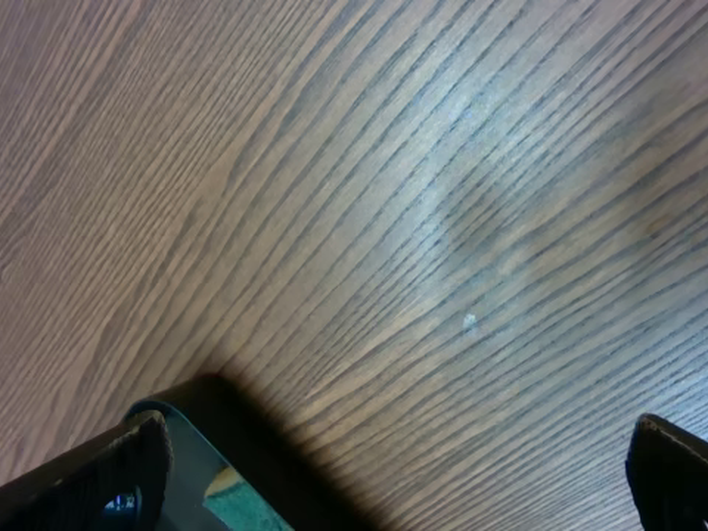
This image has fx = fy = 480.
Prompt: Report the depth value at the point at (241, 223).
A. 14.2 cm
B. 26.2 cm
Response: B.

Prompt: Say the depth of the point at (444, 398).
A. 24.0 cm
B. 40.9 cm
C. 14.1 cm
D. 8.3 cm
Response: A.

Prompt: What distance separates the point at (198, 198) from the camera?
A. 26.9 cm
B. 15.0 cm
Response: A.

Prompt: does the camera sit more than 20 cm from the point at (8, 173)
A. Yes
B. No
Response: A.

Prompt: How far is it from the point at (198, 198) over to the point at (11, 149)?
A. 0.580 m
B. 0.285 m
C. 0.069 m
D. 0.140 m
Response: D.

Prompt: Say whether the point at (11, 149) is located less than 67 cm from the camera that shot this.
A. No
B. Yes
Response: B.

